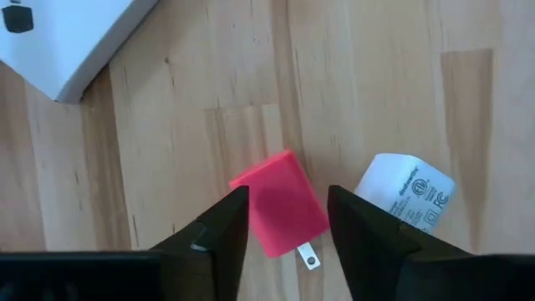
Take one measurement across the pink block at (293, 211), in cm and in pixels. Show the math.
True span ≈ 3.1 cm
Edge pixels: (253, 233), (317, 199)
Span in pixels = √((317 − 253)² + (233 − 199)²) = 72 px
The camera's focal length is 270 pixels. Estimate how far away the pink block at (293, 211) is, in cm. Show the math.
Depth = focal length × true span ÷ span in pixels = 270 × 3.1 ÷ 72 = 11.6 cm
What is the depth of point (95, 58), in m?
0.132
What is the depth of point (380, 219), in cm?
7.6
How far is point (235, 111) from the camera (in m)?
0.147
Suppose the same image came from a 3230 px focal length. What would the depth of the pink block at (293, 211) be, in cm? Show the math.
Depth = focal length × true span ÷ span in pixels = 3230 × 3.1 ÷ 72 = 139.1 cm
